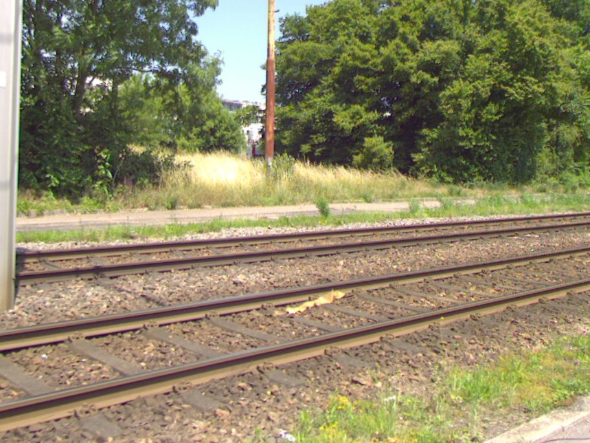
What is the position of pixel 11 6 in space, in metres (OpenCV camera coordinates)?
(-2.58, -1.87, 5.86)

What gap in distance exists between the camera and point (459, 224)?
16.1 m

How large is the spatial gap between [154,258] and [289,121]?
117ft

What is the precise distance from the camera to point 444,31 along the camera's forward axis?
3505 centimetres

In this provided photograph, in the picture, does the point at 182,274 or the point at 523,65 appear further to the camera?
the point at 523,65

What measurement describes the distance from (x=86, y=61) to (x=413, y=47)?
2115cm

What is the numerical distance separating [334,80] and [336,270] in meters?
29.6

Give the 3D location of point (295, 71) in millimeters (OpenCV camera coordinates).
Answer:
(-8, -8591, 40471)

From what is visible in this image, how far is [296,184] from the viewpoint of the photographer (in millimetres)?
24332

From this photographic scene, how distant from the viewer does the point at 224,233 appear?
40.9 ft

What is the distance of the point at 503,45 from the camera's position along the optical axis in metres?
34.2

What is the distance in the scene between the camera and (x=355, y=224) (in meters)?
15.1

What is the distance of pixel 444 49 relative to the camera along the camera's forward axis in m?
33.3

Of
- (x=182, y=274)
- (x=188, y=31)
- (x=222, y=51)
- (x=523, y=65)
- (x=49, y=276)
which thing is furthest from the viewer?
(x=523, y=65)

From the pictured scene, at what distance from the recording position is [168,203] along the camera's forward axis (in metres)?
19.2

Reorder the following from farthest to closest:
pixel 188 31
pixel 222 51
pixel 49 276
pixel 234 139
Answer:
pixel 234 139 > pixel 222 51 > pixel 188 31 > pixel 49 276

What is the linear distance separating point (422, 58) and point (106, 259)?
88.8 ft

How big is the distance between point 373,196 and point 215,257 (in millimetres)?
17243

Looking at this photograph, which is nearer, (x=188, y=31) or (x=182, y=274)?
(x=182, y=274)

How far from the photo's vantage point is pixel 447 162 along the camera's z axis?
34941 mm

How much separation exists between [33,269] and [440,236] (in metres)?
7.96

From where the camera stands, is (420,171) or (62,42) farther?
(420,171)

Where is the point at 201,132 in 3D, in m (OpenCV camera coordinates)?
(-9.51, -8.70, 68.30)
